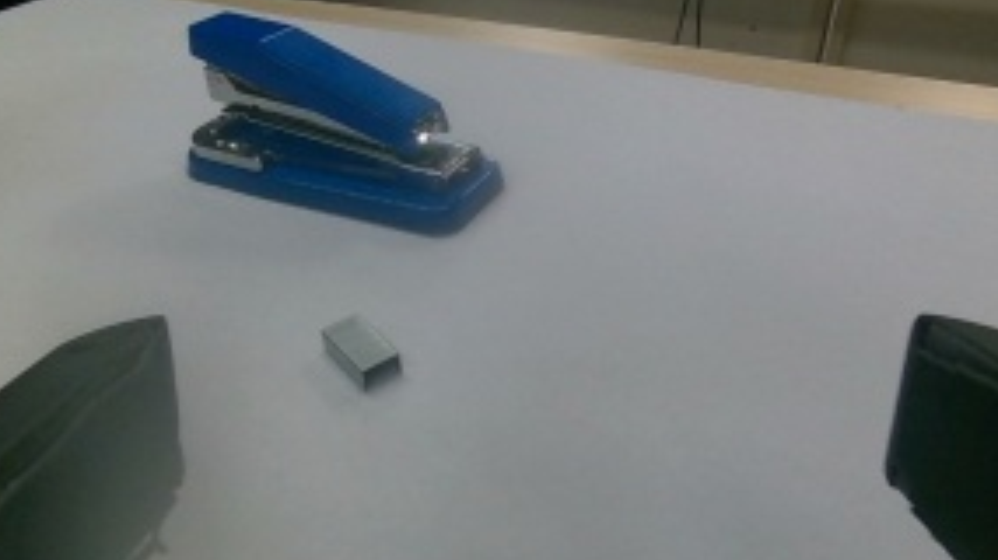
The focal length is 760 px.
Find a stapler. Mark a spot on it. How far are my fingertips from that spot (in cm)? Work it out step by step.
Where the fingertips would meet: pixel (524, 337), depth ≈ 11.2 cm
Stapler: pixel (323, 141), depth ≈ 29.7 cm
Forward = object depth - fingertip depth = 29.7 - 11.2 = 18.5 cm
Right of the fingertips ≈ -6.4 cm
Down from the fingertips ≈ -6.5 cm
Straight-line distance = √(forward² + right² + down²) = √(18.5² + (-6.4)² + (-6.5)²) = 20.6 cm
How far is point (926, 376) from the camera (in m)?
0.080
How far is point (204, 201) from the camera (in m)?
0.307
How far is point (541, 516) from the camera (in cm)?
17.7
